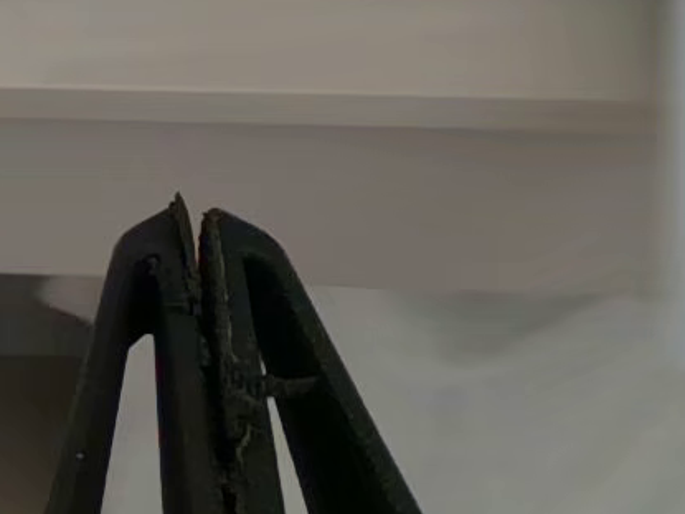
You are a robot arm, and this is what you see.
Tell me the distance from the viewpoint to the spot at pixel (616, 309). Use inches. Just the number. 25.3
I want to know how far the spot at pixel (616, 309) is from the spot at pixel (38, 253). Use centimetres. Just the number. 33.6
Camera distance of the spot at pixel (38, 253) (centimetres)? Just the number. 46.3
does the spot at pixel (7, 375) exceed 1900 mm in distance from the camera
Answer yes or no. No
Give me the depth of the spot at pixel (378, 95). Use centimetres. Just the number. 42.2
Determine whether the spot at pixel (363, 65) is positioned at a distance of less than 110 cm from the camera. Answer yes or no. Yes
